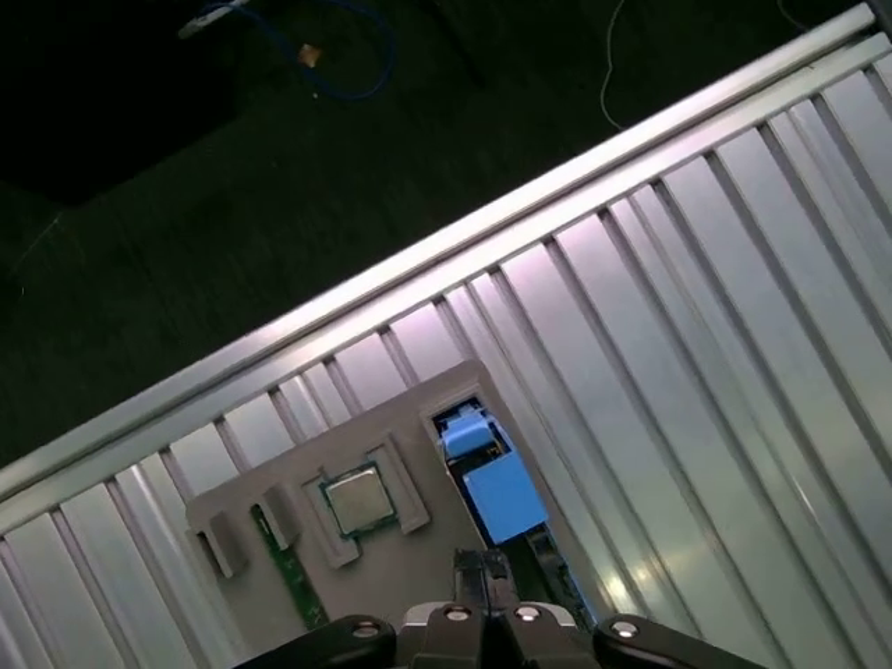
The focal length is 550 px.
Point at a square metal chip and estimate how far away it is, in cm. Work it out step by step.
Pixel: (357, 495)
Endpoints: (347, 473), (371, 530)
Size in the image = sqrt((371 - 347)^2 + (530 - 473)^2) = 62 px
True size ≈ 3.7 cm
Distance from the camera = focal length * true size / size in the image = 550 * 3.7 / 62 = 32.8 cm
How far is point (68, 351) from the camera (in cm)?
116.7
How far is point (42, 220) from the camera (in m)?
1.171
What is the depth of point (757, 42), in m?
1.198
